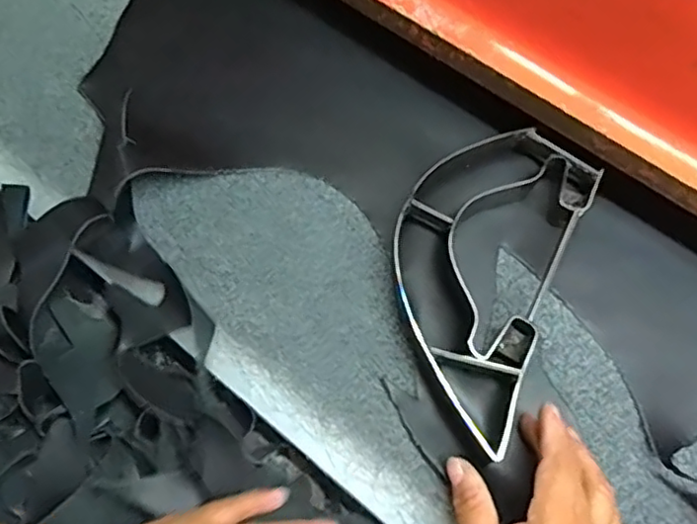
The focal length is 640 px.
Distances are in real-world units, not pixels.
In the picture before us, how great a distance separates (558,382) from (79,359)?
337mm

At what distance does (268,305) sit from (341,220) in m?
0.086

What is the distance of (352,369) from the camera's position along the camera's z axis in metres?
0.447

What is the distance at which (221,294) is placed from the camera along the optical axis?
0.466 meters

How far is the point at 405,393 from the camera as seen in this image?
1.441 feet

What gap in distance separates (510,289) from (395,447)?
0.143 m

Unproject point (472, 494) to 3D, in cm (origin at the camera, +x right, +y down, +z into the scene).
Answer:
(7.4, 14.0, 38.5)

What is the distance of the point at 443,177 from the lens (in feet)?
1.643

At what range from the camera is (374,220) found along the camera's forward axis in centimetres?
49.0

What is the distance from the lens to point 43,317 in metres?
0.458

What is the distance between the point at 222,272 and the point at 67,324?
11.7 centimetres

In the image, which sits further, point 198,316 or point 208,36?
point 208,36

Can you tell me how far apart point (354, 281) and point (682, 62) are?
0.834 feet

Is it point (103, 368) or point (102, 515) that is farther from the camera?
point (103, 368)

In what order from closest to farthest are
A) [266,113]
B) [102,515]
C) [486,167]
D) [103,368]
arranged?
[102,515], [103,368], [486,167], [266,113]

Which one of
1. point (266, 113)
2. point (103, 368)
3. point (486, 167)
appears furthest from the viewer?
point (266, 113)

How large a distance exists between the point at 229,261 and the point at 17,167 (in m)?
0.188

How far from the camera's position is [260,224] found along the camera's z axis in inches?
19.27

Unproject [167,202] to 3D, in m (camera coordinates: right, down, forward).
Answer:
(-0.140, -0.046, 0.496)

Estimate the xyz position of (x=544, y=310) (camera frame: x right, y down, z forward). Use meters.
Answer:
(0.141, 0.035, 0.461)

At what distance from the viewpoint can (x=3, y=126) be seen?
1.697ft

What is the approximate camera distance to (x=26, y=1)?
1.853ft
